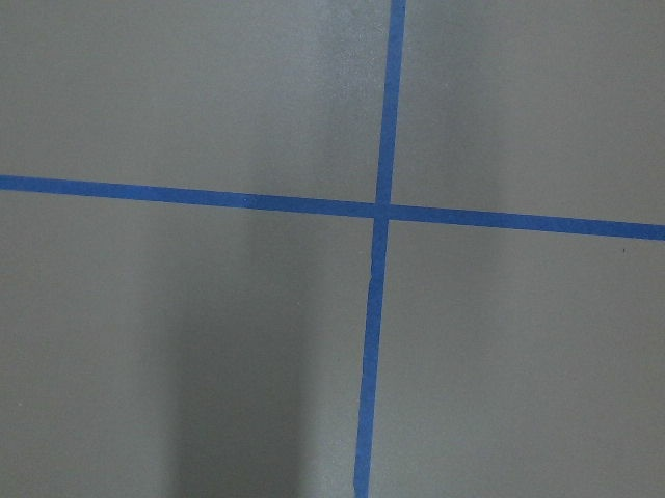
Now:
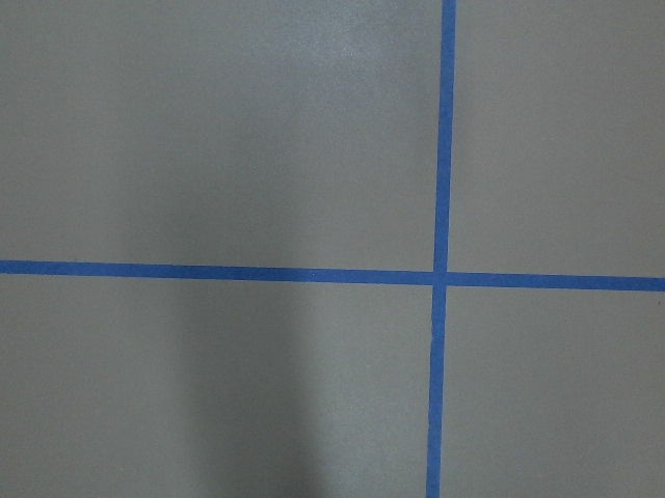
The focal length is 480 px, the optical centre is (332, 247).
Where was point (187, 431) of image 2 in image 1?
[100, 371]
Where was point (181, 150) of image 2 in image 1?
[118, 68]
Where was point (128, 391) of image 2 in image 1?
[40, 324]
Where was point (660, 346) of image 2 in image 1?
[628, 303]
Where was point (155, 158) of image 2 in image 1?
[90, 74]
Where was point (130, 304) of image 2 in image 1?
[50, 228]
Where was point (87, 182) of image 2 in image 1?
[17, 96]
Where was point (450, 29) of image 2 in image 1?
out of view
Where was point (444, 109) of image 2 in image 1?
[398, 37]
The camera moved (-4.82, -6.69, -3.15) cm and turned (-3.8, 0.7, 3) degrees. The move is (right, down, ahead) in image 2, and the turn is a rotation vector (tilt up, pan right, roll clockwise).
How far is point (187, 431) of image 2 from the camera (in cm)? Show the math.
In image 1: (100, 371)
Lens distortion: small
Without the rotation = (100, 371) rotated by (3.8, -0.7, -3) degrees = (102, 350)
Disparity in x = 102 - 187 = -85 px
Pixels from centre = 102 - 332 = -230 px
Depth = (focal length * move right - pixels from centre * move ahead) / disparity = (480 * (-4.82) - (-230) * (-3.15)) / (-85) = (-2313.6 - 724.5) / (-85) = -3038.1 / (-85) = 35.7 cm
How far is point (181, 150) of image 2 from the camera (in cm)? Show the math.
In image 1: (118, 68)
Lens distortion: small
Without the rotation = (118, 68) rotated by (3.8, -0.7, -3) degrees = (95, 42)
Disparity in y = 42 - 150 = -108 px
Pixels from centre = 42 - 247 = -205 px
Depth = (focal length * move down - pixels from centre * move ahead) / disparity = (480 * (-6.69) - (-205) * (-3.15)) / (-108) = (-3211.2 - 645.75) / (-108) = -3856.95 / (-108) = 35.7 cm
